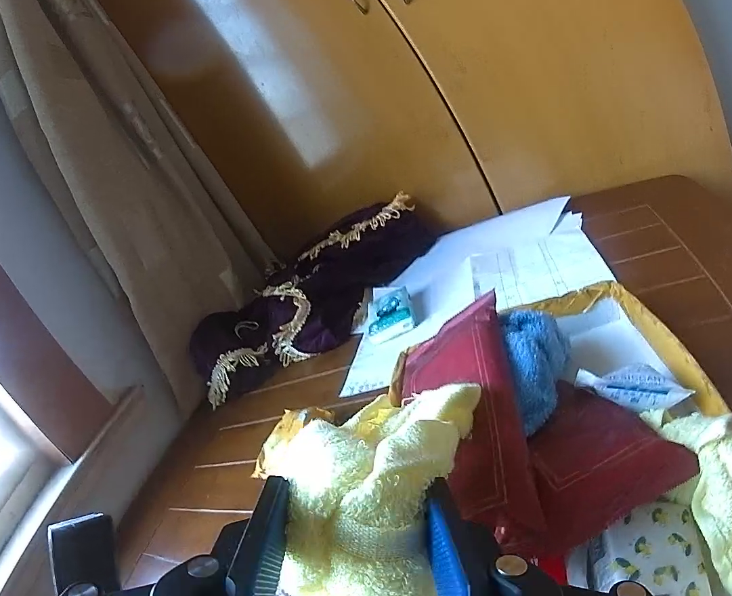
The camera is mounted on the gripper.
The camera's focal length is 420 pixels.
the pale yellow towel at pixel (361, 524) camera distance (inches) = 3.7
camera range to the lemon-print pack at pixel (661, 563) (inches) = 4.3
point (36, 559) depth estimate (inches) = 11.5
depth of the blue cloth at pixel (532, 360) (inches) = 8.0
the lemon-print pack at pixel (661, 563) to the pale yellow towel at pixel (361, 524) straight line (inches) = 5.1
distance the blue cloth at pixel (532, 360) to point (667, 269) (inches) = 9.3
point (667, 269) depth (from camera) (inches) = 12.6
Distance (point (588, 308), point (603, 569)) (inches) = 8.4
